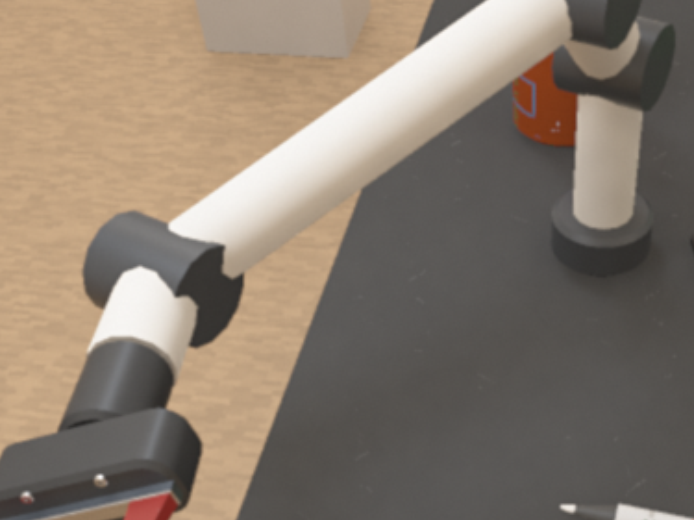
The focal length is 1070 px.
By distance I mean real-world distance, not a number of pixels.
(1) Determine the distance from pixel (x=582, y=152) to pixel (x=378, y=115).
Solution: 8.4 inches.
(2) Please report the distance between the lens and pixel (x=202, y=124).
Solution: 81.1 inches.
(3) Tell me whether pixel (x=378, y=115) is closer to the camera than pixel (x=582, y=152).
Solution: Yes.
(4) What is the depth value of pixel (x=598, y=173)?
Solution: 28.1 inches.
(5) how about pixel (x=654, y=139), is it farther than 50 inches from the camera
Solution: No.
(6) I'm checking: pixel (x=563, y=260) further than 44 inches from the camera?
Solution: No.
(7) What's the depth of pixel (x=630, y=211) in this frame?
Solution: 29.3 inches.
